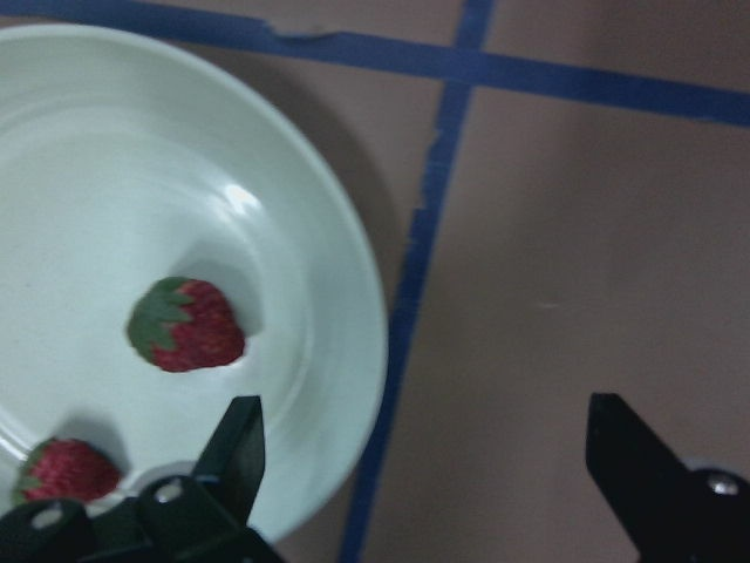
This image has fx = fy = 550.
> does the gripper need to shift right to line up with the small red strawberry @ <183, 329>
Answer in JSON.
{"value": false}
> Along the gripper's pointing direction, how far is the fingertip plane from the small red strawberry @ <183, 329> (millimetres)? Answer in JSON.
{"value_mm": 27}
